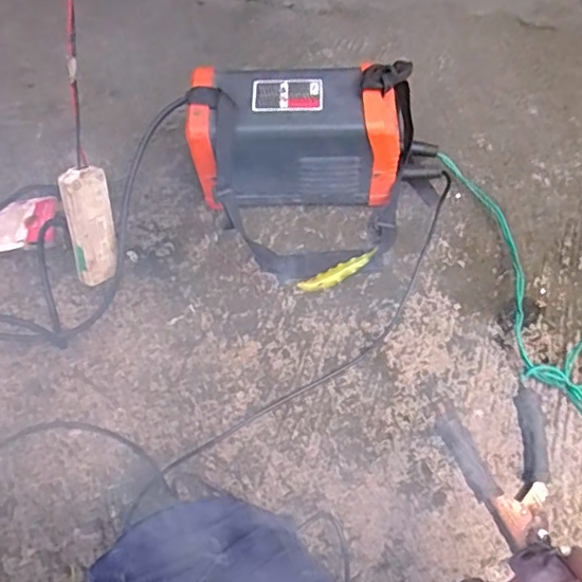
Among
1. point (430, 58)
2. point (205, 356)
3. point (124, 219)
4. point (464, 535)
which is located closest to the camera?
point (464, 535)

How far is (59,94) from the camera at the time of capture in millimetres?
1009

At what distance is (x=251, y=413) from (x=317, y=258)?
0.223 m

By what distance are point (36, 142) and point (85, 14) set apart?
250 mm

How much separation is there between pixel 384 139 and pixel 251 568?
49.8cm

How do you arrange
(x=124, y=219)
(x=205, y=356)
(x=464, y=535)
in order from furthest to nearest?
1. (x=124, y=219)
2. (x=205, y=356)
3. (x=464, y=535)

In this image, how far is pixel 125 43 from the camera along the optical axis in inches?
41.36

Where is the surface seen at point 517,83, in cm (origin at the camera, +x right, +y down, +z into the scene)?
(35.6, -32.6, 97.4)

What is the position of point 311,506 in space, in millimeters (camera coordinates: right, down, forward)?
(22, 231, 667)

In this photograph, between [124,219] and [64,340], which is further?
[124,219]

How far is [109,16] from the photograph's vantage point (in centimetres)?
104.9

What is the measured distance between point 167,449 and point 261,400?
0.394 ft

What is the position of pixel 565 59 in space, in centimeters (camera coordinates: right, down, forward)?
(45.2, -38.1, 102.1)

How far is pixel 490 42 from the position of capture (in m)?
1.044

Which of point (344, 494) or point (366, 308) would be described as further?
point (366, 308)

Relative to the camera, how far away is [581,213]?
33.27 inches

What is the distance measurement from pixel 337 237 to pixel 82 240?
325mm

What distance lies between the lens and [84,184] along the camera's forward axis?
0.685 m

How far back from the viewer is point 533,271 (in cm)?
80.1

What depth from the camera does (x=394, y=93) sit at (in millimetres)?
728

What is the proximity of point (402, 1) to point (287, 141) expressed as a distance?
1.819 feet

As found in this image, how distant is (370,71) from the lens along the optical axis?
712mm

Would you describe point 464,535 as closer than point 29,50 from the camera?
Yes
